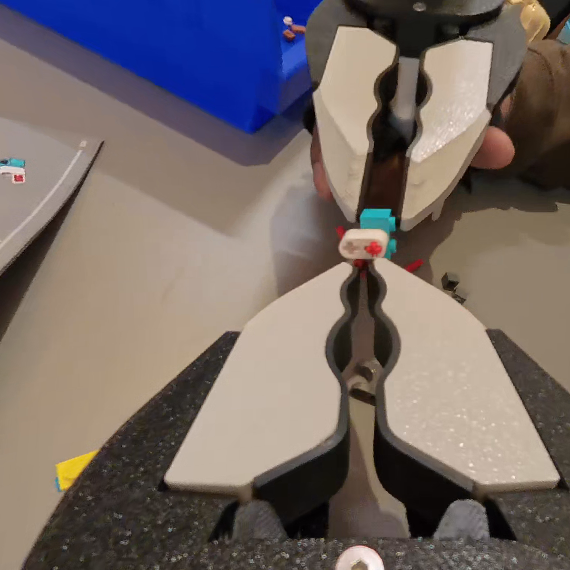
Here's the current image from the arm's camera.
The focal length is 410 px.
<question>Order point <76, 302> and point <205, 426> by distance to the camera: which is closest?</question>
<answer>point <205, 426></answer>
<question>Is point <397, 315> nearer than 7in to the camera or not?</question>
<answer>yes</answer>
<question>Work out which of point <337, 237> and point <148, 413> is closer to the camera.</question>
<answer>point <148, 413></answer>
